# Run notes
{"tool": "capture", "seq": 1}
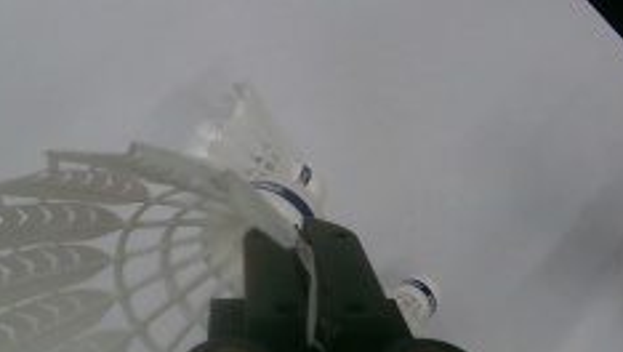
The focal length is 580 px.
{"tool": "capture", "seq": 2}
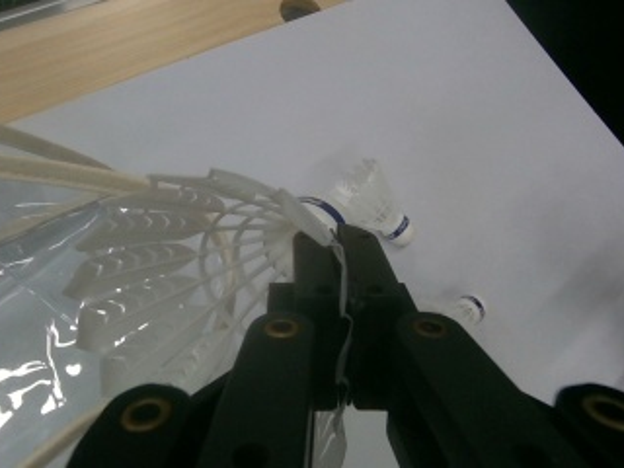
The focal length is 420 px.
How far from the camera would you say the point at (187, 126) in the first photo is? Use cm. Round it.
Maybe 35 cm.
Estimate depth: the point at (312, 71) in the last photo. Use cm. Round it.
Roughly 43 cm from the viewpoint.
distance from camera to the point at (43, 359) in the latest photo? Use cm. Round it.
29 cm, roughly.
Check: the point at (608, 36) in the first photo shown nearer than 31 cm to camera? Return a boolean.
false
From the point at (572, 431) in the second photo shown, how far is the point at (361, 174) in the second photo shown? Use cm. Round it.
The distance is about 31 cm.
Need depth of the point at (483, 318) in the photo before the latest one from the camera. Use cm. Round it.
Approximately 37 cm.
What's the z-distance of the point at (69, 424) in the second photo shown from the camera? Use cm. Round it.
Estimated at 28 cm.
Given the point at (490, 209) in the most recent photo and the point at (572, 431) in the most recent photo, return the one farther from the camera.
I'd go with the point at (490, 209) in the most recent photo.
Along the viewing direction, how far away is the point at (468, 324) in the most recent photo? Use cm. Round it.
It's about 39 cm away.
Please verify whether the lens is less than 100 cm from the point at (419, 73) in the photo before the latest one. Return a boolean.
true
